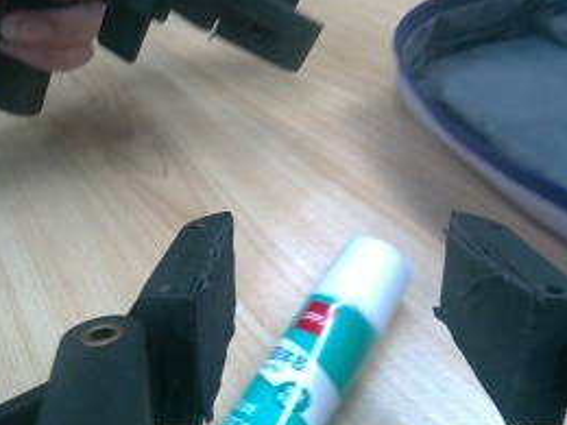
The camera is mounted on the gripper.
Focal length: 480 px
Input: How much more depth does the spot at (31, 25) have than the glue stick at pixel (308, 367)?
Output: From the camera, the spot at (31, 25) is more distant than the glue stick at pixel (308, 367) by 6.5cm.
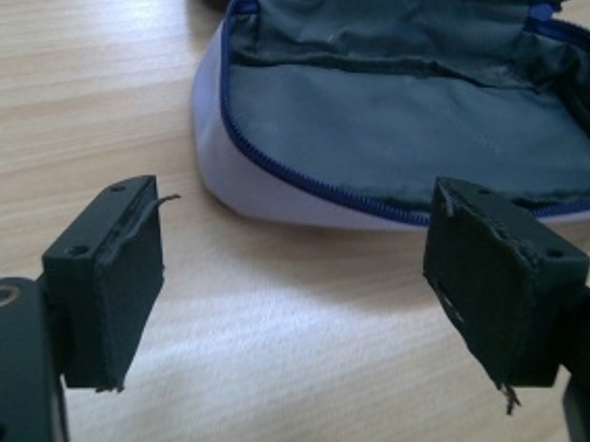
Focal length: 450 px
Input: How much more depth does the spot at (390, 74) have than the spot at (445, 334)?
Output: From the camera, the spot at (390, 74) is more distant than the spot at (445, 334) by 6.4cm.
